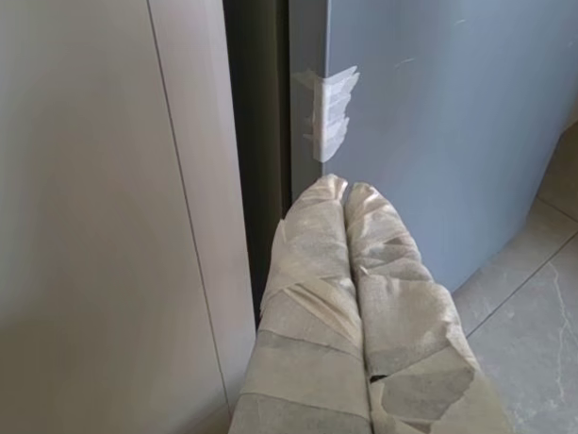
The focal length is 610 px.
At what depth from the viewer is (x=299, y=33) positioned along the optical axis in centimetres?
50.6

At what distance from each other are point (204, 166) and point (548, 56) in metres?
0.519

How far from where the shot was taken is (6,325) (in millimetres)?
533

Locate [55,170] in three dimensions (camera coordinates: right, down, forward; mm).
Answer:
(-179, -36, 478)

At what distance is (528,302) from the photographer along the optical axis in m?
1.191

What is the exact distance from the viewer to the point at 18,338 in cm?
55.1

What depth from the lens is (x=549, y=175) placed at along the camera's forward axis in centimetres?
141.1

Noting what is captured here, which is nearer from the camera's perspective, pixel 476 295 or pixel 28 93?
pixel 28 93

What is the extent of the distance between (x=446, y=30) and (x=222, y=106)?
9.25 inches

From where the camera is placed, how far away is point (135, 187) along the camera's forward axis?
0.558 metres

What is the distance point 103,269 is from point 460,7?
0.422m

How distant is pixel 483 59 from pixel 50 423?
2.039 feet

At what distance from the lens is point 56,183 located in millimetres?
487

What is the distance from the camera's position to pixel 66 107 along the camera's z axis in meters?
0.455

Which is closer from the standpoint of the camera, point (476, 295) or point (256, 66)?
point (256, 66)

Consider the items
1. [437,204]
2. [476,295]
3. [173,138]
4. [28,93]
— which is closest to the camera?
[28,93]

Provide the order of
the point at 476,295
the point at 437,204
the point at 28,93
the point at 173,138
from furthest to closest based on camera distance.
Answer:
1. the point at 476,295
2. the point at 437,204
3. the point at 173,138
4. the point at 28,93

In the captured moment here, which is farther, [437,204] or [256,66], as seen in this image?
[437,204]

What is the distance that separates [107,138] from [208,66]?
0.330 ft

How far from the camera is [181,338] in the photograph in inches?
29.72

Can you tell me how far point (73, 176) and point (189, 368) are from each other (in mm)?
389

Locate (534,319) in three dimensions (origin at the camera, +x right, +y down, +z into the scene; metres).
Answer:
(0.461, 0.192, 1.166)

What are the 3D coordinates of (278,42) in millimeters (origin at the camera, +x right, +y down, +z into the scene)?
(-9, -145, 524)
